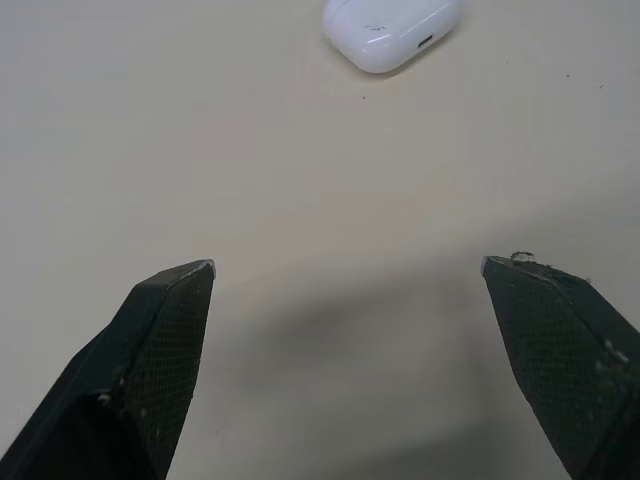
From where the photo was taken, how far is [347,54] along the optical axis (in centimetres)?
15.2

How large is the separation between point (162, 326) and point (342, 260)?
0.07 meters

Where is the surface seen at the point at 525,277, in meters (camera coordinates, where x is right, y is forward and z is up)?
(0.041, 0.080, -0.008)

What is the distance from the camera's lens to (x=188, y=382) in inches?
3.09

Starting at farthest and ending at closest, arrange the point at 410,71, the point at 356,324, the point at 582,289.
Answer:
the point at 410,71, the point at 356,324, the point at 582,289

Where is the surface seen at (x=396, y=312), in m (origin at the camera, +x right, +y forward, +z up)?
(0.021, 0.116, -0.021)

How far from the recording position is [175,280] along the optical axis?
7.8 cm

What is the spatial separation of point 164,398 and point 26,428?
0.062ft

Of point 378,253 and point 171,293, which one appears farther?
point 378,253

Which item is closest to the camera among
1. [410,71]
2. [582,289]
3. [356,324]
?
[582,289]

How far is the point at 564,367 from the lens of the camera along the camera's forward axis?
68 millimetres

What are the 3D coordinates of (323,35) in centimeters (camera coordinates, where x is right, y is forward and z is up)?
(0.0, 17.0, 8.9)

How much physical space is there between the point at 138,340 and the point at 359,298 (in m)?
0.07

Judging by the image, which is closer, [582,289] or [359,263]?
[582,289]

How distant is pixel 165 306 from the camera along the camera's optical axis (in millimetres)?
70

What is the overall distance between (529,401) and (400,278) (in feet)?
0.17

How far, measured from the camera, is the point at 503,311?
90 millimetres

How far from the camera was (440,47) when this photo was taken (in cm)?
15.7

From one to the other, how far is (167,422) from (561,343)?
0.07 metres

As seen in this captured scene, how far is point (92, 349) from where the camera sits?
0.06 meters

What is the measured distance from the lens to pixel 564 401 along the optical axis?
6.8cm

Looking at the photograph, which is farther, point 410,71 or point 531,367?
point 410,71
